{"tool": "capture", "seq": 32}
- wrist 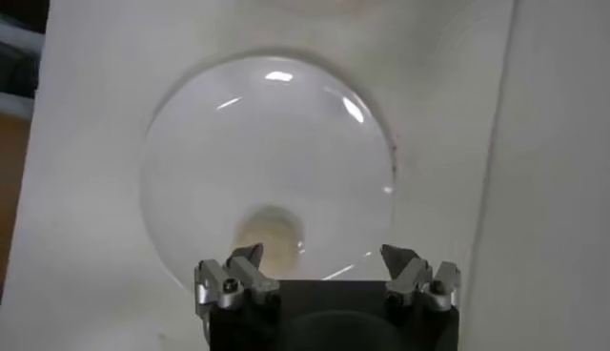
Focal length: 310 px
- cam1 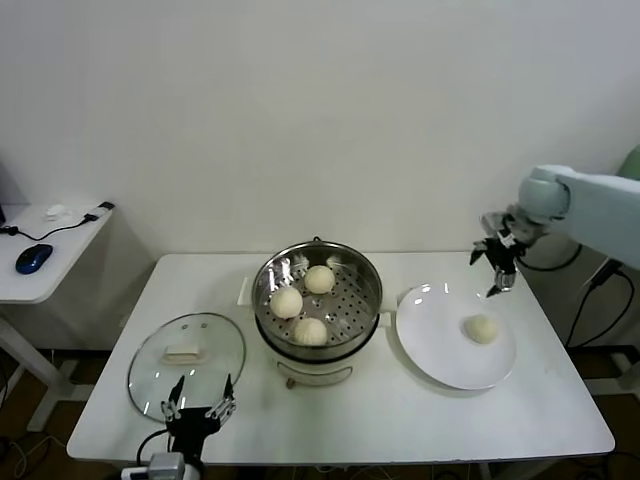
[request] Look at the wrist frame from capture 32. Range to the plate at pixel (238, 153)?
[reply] 0.392 metres
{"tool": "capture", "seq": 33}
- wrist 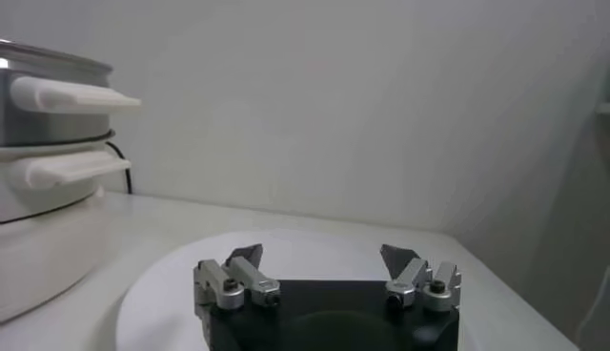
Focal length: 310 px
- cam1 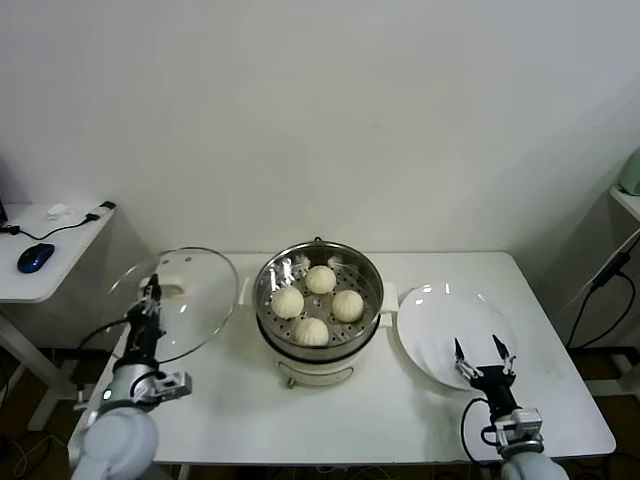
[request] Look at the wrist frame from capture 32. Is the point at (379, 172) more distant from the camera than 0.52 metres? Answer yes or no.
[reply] no
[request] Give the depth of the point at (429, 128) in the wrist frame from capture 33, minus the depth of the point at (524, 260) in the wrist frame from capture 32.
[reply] 0.197 metres
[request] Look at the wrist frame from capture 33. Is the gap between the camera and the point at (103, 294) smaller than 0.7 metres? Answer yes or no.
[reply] yes
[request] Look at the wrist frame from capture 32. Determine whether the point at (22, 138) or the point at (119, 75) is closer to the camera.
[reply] the point at (119, 75)
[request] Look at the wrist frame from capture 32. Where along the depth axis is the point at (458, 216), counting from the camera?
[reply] 0.452 metres
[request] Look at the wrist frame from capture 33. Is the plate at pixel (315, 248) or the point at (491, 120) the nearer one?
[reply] the plate at pixel (315, 248)
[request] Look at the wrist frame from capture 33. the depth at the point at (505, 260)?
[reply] 0.633 metres
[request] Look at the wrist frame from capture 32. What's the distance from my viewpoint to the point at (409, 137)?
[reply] 0.434 metres
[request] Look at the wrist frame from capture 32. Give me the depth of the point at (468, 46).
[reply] 0.443 metres
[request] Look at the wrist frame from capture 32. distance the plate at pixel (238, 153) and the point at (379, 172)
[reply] 0.184 metres
